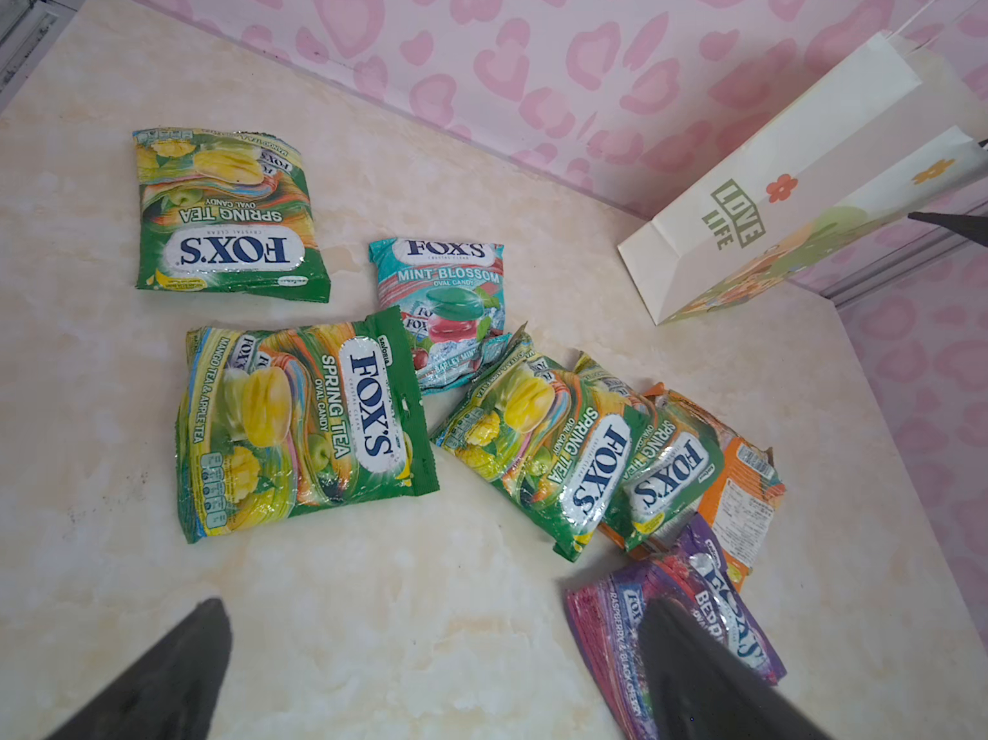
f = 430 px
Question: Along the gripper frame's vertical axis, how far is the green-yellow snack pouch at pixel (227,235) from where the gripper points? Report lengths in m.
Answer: Move the gripper 0.030 m up.

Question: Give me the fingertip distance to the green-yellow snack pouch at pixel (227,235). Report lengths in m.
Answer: roughly 0.317 m

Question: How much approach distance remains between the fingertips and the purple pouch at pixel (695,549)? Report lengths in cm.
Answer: Approx. 20.0 cm.

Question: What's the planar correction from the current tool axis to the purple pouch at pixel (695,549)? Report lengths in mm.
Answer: Move 225 mm right and 197 mm down.

